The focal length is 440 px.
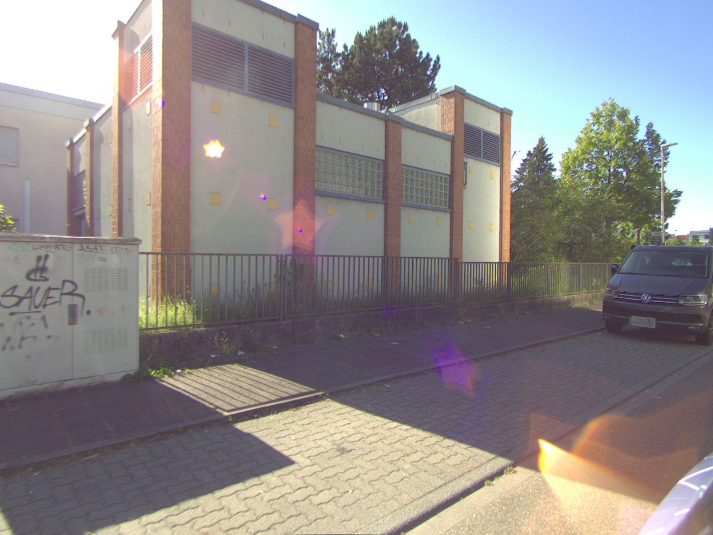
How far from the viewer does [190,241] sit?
7.73 m

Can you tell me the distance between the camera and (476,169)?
45.2 feet

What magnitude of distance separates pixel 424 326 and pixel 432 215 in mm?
3955

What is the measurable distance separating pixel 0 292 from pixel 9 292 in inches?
2.8

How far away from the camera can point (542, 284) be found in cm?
1352

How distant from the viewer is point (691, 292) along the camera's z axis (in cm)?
878

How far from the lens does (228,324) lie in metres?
6.61

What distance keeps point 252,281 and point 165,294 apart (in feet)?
5.54

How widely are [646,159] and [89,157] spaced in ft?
131

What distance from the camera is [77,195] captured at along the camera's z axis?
1333cm

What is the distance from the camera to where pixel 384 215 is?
11.0 meters

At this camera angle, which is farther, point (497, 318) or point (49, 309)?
point (497, 318)

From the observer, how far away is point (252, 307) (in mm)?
7386

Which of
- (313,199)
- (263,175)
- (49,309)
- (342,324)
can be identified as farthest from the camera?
(313,199)

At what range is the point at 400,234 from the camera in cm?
1132

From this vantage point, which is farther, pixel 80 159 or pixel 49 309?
pixel 80 159

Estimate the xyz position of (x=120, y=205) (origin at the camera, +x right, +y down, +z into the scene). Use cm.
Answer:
(-507, -128, 930)

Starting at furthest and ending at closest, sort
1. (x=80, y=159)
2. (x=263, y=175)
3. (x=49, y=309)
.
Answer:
(x=80, y=159) > (x=263, y=175) > (x=49, y=309)

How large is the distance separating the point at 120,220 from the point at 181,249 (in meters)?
2.80

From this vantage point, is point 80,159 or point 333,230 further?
point 80,159

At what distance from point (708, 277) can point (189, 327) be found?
31.9ft

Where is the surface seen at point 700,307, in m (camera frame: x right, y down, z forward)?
(6.50, 0.73, 8.66)

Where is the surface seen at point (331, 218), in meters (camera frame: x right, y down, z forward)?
(-0.57, -1.05, 9.89)
